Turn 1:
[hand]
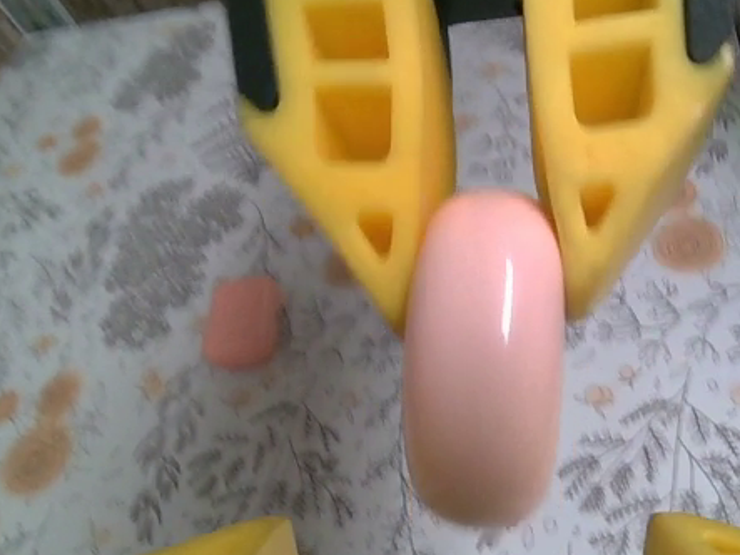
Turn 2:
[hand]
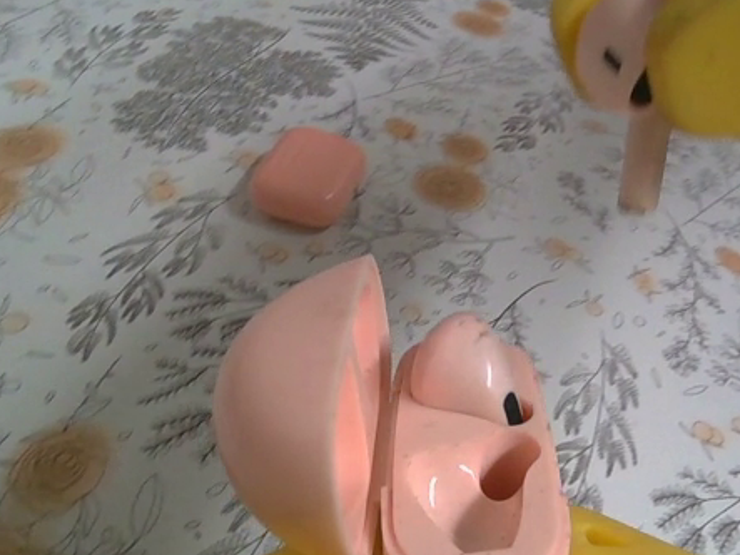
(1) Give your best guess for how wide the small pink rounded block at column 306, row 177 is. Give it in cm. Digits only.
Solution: 4.5
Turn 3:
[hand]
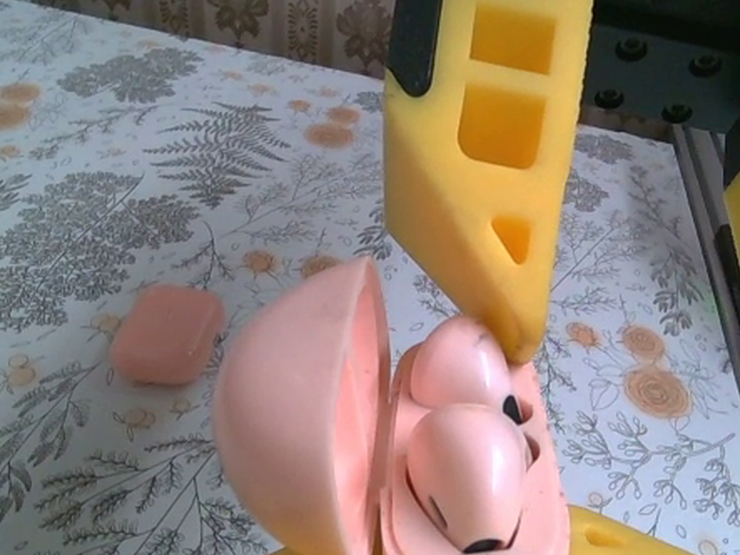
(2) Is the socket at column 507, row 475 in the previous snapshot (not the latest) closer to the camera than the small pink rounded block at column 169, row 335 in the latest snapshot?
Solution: Yes
